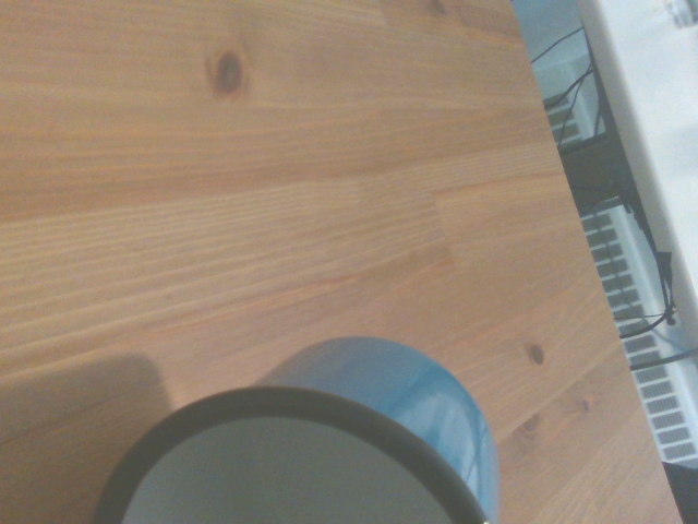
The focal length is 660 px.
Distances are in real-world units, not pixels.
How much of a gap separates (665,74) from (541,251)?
460mm

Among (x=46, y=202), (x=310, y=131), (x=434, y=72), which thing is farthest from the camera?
(x=434, y=72)

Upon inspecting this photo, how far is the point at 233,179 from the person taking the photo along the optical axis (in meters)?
0.255

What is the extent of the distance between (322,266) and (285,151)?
5.2 cm

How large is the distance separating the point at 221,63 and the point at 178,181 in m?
0.059

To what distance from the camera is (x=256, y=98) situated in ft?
0.899

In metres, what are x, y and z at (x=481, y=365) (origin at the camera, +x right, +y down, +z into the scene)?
(0.072, 0.051, 0.350)

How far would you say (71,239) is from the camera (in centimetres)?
20.3

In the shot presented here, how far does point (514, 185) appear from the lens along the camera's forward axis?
0.432 meters

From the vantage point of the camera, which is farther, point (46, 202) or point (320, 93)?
point (320, 93)

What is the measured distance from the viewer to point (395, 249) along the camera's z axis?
0.320 m

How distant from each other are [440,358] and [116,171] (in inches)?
7.06

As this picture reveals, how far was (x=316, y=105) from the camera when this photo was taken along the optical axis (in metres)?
0.302

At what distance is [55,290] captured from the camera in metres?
0.196

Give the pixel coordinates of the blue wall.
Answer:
(420,399)

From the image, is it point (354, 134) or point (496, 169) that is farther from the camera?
point (496, 169)

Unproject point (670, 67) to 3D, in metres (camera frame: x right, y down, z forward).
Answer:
(0.385, -0.241, 0.791)

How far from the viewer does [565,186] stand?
0.493m
